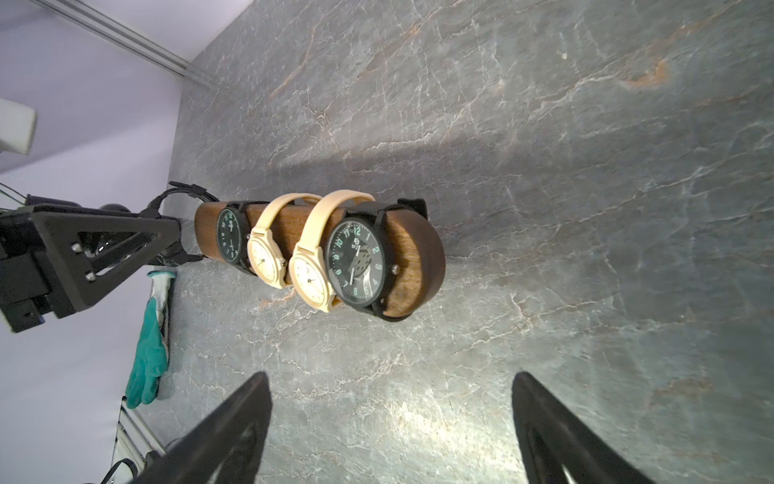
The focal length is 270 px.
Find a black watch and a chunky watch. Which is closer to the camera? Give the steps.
Black watch: pixel (232, 230), depth ≈ 20.2 cm
Chunky watch: pixel (307, 263), depth ≈ 14.7 cm
Depths: 14.7 < 20.2
Closer: chunky watch
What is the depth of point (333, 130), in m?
0.289
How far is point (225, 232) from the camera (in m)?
0.209
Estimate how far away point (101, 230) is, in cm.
19.6
